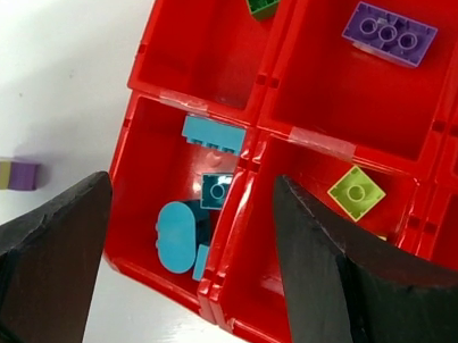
(1) Someone wants to drag the purple brick at (x=23, y=176) to the green brick at (x=357, y=193). Do they drag it right or left in the picture?
Solution: right
(2) Considering only horizontal position, should the purple lego at (x=392, y=36) be moved right or left to be centred in the frame?
Solution: left
(3) In this photo, which way must the purple lego at (x=392, y=36) travel vertically to reach the green brick at (x=357, y=193): up or down?
Solution: down
